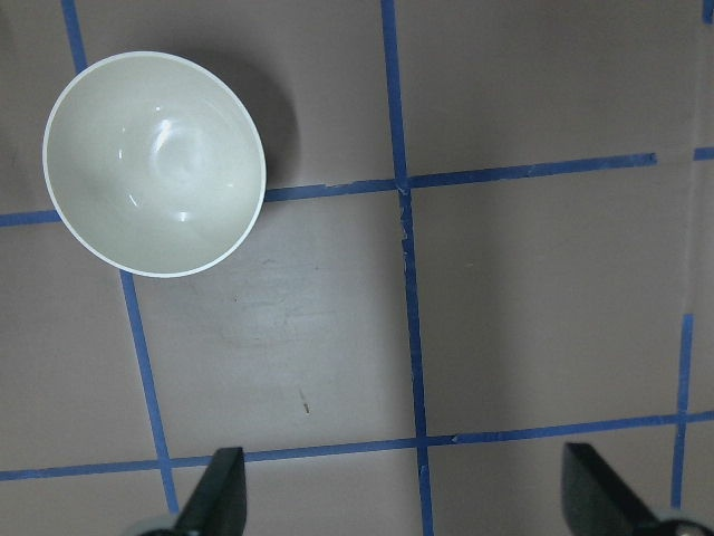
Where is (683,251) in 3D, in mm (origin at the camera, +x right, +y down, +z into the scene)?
(274, -16, 438)

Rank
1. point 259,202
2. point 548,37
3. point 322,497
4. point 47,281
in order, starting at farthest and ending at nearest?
point 322,497 → point 47,281 → point 548,37 → point 259,202

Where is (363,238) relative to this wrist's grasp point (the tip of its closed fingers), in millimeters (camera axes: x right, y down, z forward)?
(-10, -84, 273)

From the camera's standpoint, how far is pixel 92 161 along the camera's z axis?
384 mm

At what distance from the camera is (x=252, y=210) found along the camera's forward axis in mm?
379

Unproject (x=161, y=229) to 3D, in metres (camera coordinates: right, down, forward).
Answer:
(-0.162, -0.033, 0.421)

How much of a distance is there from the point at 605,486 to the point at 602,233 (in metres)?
0.356

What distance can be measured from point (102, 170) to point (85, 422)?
23.5 cm

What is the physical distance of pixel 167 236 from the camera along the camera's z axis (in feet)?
1.375

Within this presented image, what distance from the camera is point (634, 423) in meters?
0.476

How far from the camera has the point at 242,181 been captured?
1.357 feet

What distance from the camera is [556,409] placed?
47.2 cm

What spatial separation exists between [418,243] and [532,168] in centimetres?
11.0

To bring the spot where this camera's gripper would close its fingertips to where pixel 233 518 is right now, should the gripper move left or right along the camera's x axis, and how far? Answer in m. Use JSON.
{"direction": "left", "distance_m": 0.045}

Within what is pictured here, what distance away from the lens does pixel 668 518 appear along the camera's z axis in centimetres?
50.0

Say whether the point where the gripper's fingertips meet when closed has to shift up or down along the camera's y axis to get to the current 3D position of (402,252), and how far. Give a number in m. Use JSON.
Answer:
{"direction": "up", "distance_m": 0.072}

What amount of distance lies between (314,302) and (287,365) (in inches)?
2.53

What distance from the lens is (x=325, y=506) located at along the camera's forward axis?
49.4 centimetres

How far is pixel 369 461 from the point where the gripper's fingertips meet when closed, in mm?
345

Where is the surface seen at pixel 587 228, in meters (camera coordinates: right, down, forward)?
(0.190, -0.035, 0.432)

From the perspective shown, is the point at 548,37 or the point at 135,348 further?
the point at 135,348

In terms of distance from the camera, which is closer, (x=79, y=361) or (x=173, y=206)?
(x=173, y=206)

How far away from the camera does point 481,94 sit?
16.00 inches

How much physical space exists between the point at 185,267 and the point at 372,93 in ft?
0.642

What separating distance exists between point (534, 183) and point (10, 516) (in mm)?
574

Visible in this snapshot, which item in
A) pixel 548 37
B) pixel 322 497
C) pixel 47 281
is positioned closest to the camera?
pixel 548 37
